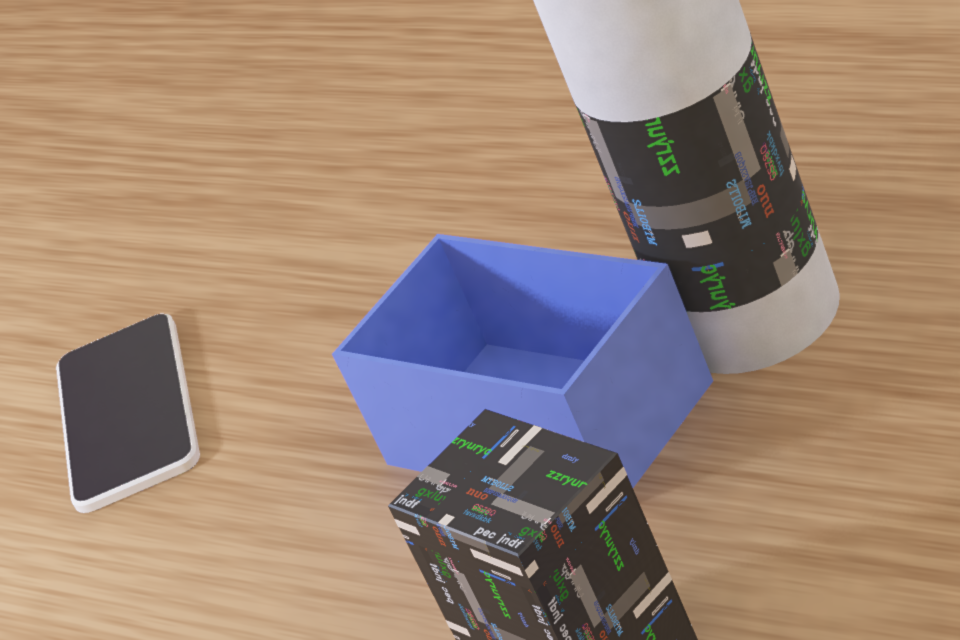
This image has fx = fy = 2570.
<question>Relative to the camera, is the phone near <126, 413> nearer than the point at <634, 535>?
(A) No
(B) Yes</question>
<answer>(A)</answer>
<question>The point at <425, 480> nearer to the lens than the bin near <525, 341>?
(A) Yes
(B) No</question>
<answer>(A)</answer>
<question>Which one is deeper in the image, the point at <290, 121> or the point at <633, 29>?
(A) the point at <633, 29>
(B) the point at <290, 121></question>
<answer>(B)</answer>
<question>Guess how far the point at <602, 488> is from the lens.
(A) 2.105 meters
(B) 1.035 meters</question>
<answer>(B)</answer>
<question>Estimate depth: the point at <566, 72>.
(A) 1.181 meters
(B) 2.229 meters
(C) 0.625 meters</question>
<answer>(A)</answer>
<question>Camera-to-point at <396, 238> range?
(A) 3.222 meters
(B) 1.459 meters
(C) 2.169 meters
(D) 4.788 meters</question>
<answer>(B)</answer>
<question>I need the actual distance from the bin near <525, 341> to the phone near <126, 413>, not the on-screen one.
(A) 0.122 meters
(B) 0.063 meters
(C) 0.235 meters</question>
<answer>(C)</answer>
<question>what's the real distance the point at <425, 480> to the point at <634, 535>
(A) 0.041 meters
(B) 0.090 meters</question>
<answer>(B)</answer>
